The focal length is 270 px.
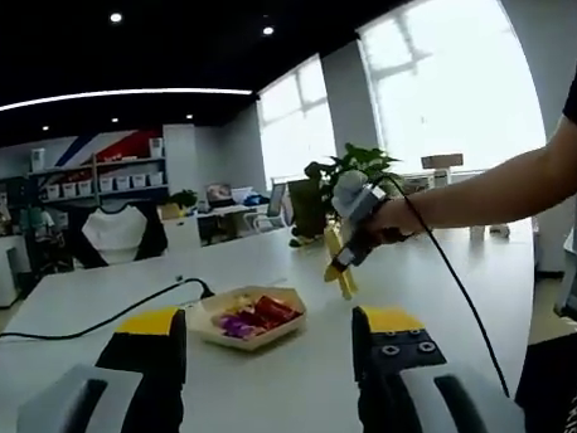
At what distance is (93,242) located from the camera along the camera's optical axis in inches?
36.06

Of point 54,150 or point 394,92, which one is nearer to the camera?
point 394,92

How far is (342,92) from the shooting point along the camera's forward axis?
2800 mm

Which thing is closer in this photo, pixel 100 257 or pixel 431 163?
pixel 100 257

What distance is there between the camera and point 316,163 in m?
1.025

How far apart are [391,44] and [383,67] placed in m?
0.271

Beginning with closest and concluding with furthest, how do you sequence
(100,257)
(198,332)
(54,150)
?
(198,332), (100,257), (54,150)

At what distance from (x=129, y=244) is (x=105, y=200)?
3.943 meters

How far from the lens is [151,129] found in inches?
181.74

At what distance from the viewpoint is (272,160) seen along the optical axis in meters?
4.222

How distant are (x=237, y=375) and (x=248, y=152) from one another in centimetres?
470.8

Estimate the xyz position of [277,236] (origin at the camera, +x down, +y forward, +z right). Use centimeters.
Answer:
(9.3, 125.9, -5.1)

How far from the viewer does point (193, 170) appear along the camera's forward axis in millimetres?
4963

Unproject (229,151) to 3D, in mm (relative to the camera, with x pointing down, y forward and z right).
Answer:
(-1331, 5238, -1203)

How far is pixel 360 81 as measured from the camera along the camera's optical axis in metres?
2.557

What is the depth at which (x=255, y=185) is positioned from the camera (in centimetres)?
473.6

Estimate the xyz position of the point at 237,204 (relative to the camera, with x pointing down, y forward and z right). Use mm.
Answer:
(-160, 3540, -691)

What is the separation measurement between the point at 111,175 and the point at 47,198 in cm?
140.5

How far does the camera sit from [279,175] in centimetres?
416.6

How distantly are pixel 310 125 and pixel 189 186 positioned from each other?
2770mm

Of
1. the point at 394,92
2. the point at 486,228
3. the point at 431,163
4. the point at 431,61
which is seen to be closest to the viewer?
the point at 486,228

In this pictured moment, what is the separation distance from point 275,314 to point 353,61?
2955 mm

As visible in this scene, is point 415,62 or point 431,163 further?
point 415,62
